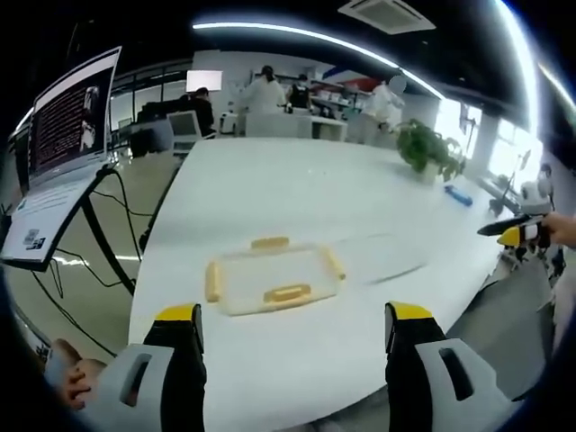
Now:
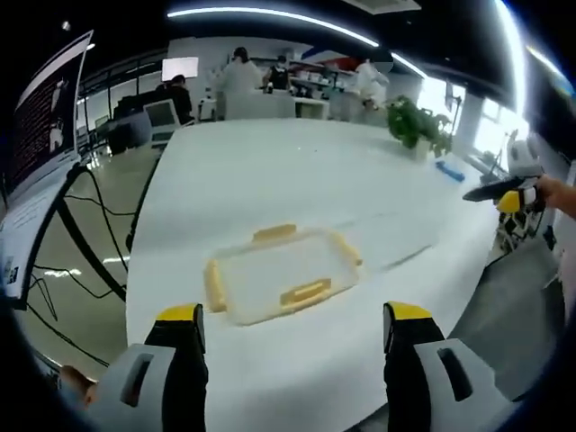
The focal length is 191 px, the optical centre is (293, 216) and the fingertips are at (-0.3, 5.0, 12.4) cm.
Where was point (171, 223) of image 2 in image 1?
[183, 227]
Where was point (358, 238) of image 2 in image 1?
[348, 255]
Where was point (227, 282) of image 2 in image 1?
[224, 279]
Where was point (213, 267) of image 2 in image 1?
[214, 265]
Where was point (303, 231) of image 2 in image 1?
[296, 244]
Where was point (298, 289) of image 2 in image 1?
[279, 289]
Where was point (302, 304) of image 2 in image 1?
[284, 305]
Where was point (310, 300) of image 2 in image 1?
[290, 302]
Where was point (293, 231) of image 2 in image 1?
[286, 244]
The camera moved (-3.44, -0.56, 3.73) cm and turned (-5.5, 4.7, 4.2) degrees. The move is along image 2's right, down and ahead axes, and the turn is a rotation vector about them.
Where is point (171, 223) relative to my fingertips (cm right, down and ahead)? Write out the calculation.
Match in image 1: (183, 227)
Lens distortion: too large to triangulate
Depth by eye ≈ 28.5 cm
Right of the camera ≈ -21.4 cm
Down from the camera ≈ 1.3 cm
Offset = (right, down, depth) - fingertips = (-21.4, 1.3, 28.5) - (-0.3, 5.0, 12.4) = (-21.1, -3.7, 16.1) cm
If I closed now, would that point be between the fingertips? no
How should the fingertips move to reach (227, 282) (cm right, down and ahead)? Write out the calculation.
Match in image 1: (224, 279)
Lens distortion: too large to triangulate
Depth by eye ≈ 21.8 cm
Right of the camera ≈ -8.3 cm
Down from the camera ≈ 8.3 cm
Offset = (right, down, depth) - fingertips = (-8.3, 8.3, 21.8) - (-0.3, 5.0, 12.4) = (-8.0, 3.3, 9.4) cm
If I closed now, would that point be between the fingertips? no
